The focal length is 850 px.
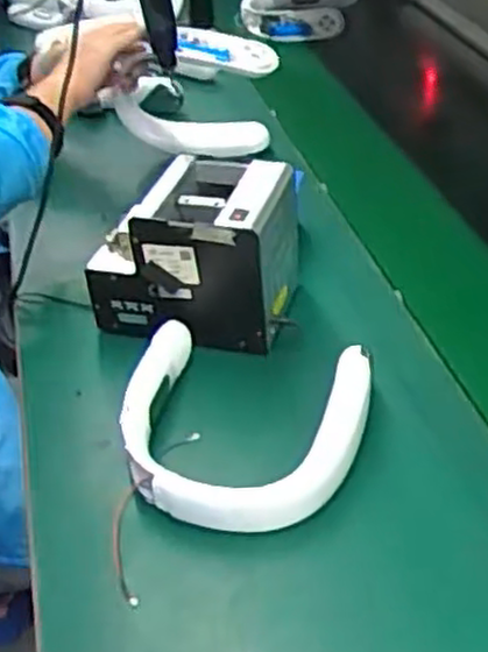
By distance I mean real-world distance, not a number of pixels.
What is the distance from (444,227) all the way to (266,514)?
557mm

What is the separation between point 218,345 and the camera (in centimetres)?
84.6

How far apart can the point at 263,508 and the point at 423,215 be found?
1.887ft

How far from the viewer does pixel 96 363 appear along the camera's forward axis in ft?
2.80

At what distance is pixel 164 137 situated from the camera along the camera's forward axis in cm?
116.4

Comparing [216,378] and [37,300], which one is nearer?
[216,378]

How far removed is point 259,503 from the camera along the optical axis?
2.156 ft

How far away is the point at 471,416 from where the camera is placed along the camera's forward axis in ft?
2.53

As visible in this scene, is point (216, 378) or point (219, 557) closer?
point (219, 557)

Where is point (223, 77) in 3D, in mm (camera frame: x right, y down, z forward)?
(-34, -403, 1380)

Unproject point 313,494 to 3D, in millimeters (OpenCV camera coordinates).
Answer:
(55, 133, 675)

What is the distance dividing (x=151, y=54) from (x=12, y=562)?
67.3 centimetres

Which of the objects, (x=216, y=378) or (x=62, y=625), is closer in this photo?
(x=62, y=625)

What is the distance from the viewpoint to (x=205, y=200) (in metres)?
0.83

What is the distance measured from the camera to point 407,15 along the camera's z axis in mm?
2419

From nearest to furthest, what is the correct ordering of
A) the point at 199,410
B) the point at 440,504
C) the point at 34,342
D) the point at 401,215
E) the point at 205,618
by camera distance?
the point at 205,618 < the point at 440,504 < the point at 199,410 < the point at 34,342 < the point at 401,215

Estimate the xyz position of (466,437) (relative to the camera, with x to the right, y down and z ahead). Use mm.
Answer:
(196, 98, 745)

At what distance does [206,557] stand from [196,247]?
0.28 metres

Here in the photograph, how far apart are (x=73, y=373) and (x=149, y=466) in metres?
0.19

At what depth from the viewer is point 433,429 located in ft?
2.50

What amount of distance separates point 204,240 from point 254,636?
34.3 centimetres

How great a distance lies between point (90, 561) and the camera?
66.5cm

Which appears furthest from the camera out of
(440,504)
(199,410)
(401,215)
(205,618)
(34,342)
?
(401,215)
